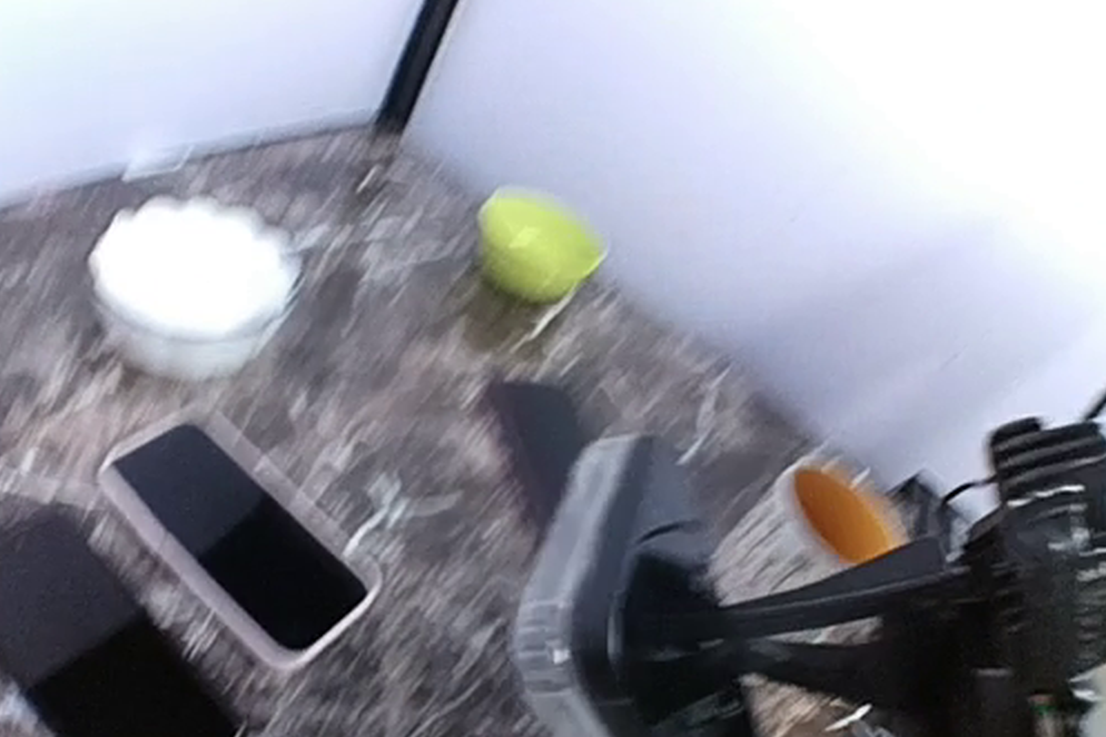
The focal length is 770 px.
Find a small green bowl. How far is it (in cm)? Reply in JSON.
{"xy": [539, 263], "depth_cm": 62.2}
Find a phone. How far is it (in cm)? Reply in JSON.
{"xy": [54, 620], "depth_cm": 27.8}
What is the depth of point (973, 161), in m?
0.61
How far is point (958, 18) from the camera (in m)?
0.57
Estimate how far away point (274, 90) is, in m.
0.69
